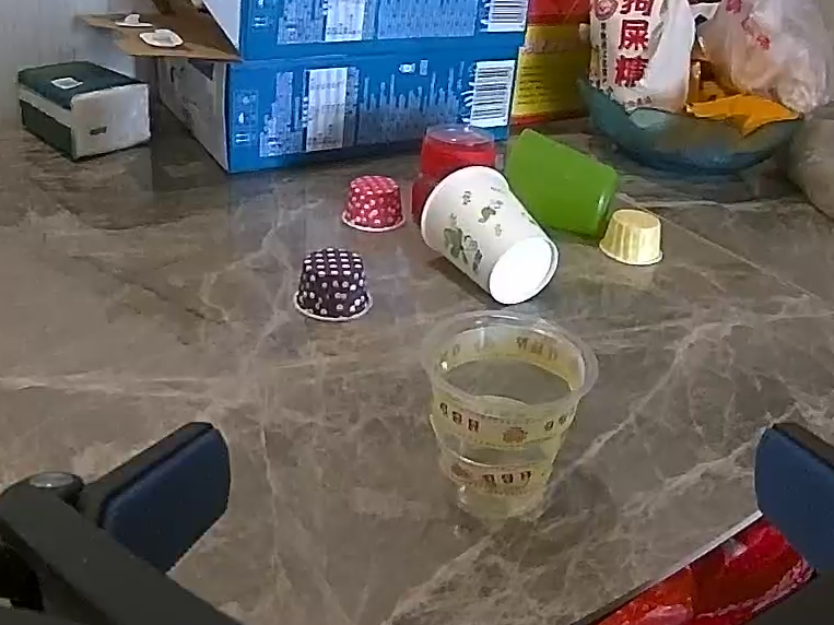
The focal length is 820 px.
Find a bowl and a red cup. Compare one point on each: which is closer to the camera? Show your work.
Bowl: at (694, 136), depth ≈ 73.2 cm
Red cup: at (457, 157), depth ≈ 59.0 cm
Compare the depths: 59.0 < 73.2
Closer: red cup
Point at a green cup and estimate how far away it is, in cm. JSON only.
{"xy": [563, 180], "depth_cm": 61.0}
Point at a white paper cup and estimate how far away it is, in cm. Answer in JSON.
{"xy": [489, 232], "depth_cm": 51.0}
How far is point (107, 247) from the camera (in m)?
0.531
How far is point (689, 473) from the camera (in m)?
0.388
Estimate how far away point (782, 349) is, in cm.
50.8
